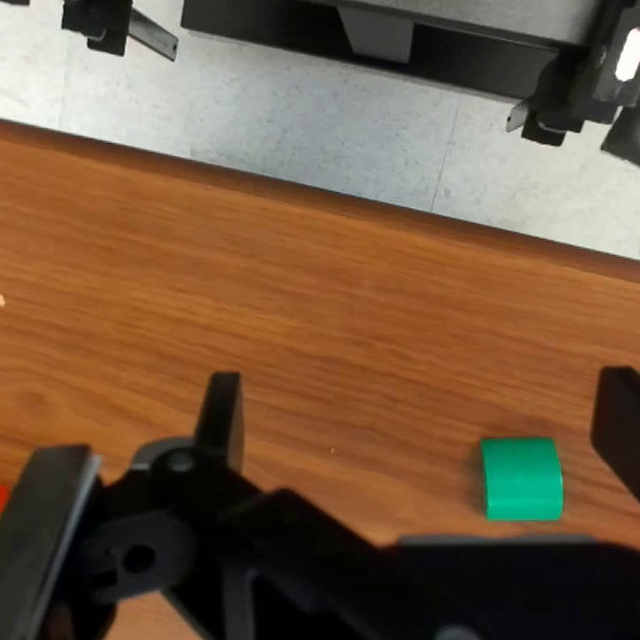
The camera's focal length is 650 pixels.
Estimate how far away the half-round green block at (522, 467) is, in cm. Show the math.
Physical span ≈ 3.6 cm
Endpoints: (522, 438), (522, 520)
Span in the image = 520 − 438 = 82 px
Distance from the camera = focal length × physical span ÷ span in the image = 650 × 3.6 ÷ 82 = 28.5 cm
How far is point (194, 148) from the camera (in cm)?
109.2
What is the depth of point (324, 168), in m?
1.067
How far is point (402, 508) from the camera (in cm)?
29.1
